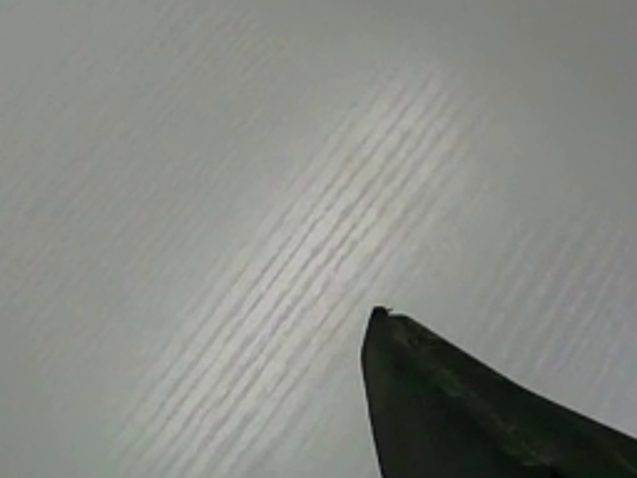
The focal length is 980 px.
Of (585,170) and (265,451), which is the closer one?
(265,451)

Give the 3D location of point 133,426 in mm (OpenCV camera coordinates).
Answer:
(-55, 56, 286)

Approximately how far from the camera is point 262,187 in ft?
1.029

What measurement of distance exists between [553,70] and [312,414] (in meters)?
0.142

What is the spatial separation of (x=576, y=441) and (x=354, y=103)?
0.238m

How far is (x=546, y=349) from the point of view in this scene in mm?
313

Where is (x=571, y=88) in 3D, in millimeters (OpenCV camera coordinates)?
(82, -50, 341)

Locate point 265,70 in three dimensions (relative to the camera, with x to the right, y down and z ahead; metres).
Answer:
(-0.018, -0.056, 0.325)

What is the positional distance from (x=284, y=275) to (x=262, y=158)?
3.9 centimetres

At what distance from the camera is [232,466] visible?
0.944 ft

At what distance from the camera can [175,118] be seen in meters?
0.316

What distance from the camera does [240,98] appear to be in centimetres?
32.1

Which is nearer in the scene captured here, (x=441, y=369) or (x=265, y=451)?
(x=441, y=369)

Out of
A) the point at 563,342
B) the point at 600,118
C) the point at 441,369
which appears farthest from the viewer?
the point at 600,118

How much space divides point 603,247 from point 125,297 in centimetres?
15.2

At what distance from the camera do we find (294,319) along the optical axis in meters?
0.303

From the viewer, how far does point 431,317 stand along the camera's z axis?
1.018ft

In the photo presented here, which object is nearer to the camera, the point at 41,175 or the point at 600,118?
the point at 41,175

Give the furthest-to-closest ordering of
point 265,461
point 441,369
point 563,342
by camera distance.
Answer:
1. point 563,342
2. point 265,461
3. point 441,369

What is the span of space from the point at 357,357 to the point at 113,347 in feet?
0.243

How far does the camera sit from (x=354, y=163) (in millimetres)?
321

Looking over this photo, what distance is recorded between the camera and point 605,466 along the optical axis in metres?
0.091

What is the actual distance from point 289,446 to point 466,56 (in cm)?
14.3
